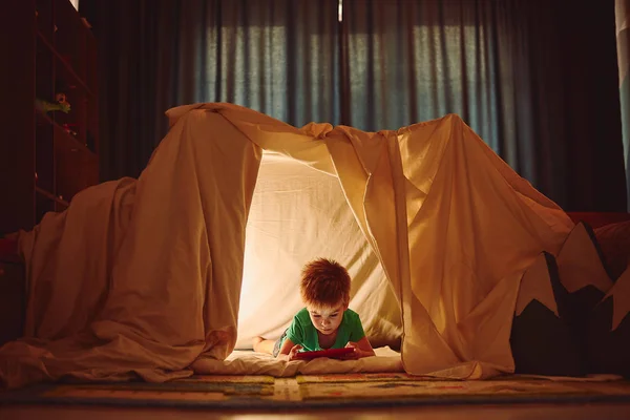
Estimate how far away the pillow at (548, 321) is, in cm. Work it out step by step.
Endpoints: (543, 252), (571, 376)
Actual span: about 35.1 cm
Span in pixels = sqrt((571 - 543)^2 + (376 - 252)^2) = 127 px
Focal length: about 680 px
Distance from the camera = focal length * actual span / span in pixels = 680 * 35.1 / 127 = 187.9 cm
